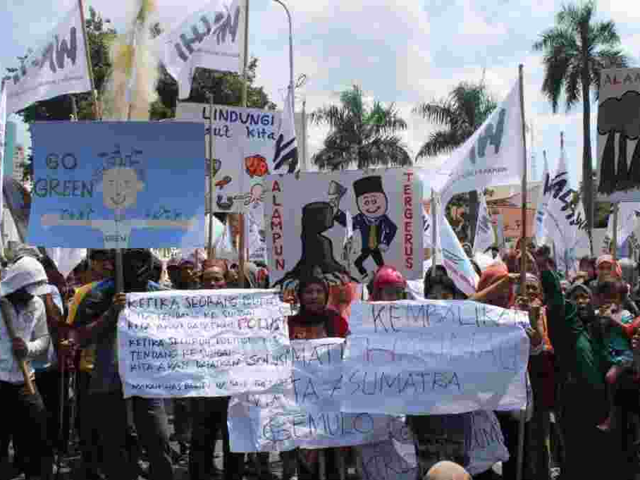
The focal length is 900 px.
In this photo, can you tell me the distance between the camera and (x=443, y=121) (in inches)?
1686

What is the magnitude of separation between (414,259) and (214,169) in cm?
353

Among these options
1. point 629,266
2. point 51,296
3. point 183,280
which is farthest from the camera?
point 629,266

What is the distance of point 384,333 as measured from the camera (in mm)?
5700

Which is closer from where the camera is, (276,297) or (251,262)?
(276,297)

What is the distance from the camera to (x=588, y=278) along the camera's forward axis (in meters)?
9.21

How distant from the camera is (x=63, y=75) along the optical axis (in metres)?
8.71

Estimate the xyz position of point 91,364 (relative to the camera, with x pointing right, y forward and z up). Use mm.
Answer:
(-1636, 6453, -888)

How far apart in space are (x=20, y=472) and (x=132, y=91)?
14.7 feet

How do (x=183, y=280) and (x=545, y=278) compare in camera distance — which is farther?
(x=183, y=280)

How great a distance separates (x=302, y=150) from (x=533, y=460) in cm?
768

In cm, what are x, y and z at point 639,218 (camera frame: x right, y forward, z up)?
(563, 1578, 37)

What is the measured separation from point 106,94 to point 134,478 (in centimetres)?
512

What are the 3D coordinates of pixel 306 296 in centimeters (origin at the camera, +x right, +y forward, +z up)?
(-9, 604, -38)

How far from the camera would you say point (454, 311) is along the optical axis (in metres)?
5.68

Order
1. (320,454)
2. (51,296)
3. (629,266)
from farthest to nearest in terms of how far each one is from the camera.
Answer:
1. (629,266)
2. (51,296)
3. (320,454)

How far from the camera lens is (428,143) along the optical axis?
4411 cm

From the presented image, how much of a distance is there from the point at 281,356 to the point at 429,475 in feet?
8.45

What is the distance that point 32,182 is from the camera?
625cm

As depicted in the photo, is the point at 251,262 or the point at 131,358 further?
the point at 251,262

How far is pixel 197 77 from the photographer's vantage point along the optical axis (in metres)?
29.5

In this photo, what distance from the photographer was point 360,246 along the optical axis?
6.95 metres

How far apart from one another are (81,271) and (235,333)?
4313 mm
